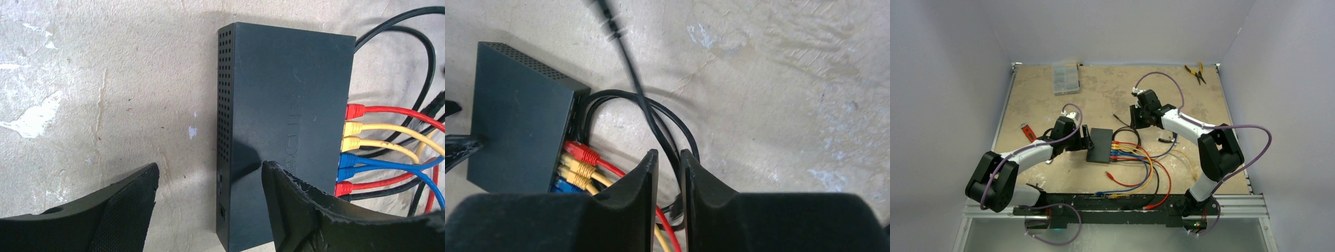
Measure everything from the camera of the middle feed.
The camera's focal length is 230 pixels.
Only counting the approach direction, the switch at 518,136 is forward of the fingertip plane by 61 millimetres.
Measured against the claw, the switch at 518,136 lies left.
